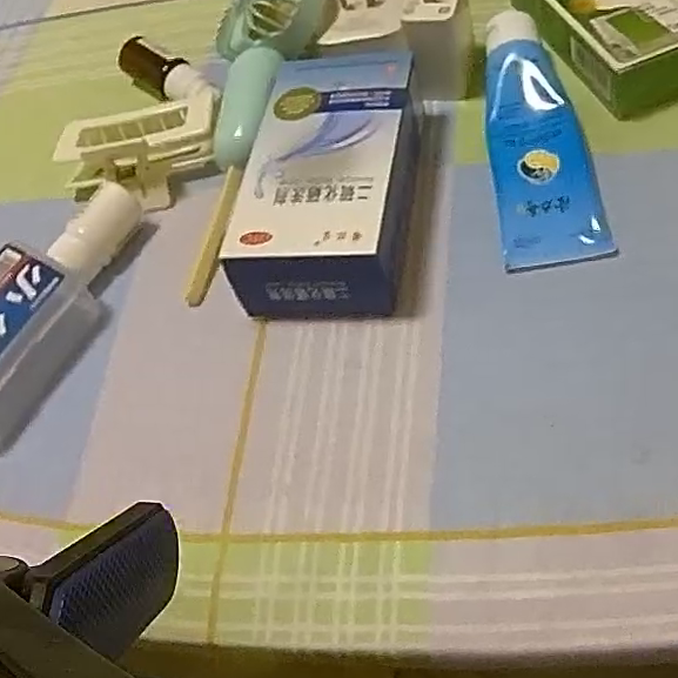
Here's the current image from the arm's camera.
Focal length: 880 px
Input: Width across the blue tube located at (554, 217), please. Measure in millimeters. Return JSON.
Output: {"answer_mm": 42}
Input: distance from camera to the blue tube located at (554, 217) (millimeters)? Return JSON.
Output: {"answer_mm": 368}
